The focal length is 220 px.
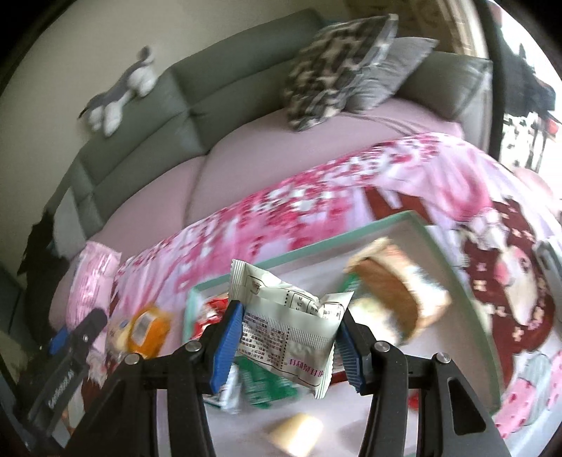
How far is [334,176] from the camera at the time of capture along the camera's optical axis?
13.53 inches

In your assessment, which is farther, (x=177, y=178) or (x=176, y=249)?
(x=177, y=178)

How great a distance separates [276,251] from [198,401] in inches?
9.56

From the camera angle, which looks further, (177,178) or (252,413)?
(177,178)

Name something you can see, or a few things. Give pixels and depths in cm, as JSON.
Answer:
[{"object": "teal-rimmed tray", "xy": [436, 261], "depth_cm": 18.1}, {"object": "red packet", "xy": [210, 309], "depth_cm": 20.1}, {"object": "orange packet", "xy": [147, 330], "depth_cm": 23.8}, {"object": "white-green snack packet", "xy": [288, 330], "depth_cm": 10.2}, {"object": "brown bread packet", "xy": [393, 295], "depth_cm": 16.8}, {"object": "green packet", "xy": [263, 386], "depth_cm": 16.1}]

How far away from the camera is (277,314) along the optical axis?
10.5 centimetres

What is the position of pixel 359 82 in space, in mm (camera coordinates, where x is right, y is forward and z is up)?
(182, 389, 404)

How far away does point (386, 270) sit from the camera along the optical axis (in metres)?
0.169

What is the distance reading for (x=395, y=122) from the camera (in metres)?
0.402

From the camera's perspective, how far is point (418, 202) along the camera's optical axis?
25.0 centimetres

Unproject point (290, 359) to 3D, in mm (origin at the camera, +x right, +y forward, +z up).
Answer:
(3, 103, -58)

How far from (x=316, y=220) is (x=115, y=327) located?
0.358 metres

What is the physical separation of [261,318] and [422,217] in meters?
0.240

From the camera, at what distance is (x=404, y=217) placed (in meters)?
0.216

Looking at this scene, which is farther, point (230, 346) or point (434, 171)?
point (434, 171)

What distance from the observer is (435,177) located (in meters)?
0.262

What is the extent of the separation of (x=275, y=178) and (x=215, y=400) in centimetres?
38.3

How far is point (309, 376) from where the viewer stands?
0.100m
